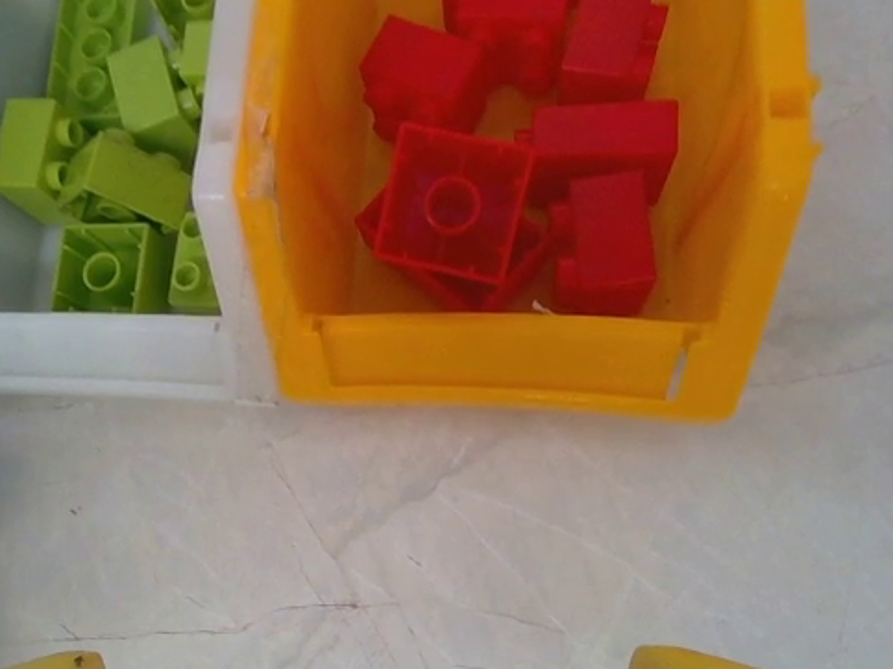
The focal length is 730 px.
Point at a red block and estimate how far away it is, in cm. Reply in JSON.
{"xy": [426, 78], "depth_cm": 21.0}
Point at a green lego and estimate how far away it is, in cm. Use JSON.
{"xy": [39, 139], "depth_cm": 23.8}
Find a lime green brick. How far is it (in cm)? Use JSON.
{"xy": [106, 6], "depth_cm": 27.1}
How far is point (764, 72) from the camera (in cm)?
14.6
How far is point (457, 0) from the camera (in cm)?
21.7
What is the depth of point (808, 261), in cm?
21.1
